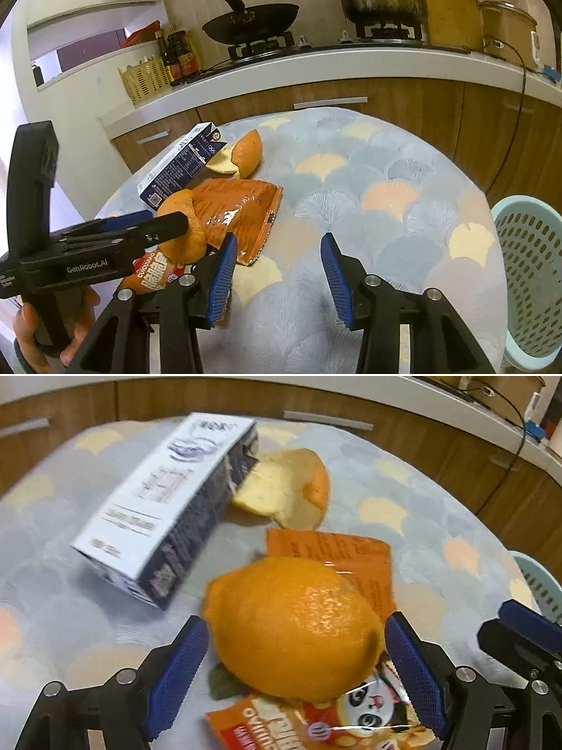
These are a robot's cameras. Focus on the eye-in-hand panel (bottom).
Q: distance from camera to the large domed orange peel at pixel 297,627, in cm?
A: It's roughly 10.9 centimetres from the lens.
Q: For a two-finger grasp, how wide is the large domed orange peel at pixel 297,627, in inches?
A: About 2.8 inches.
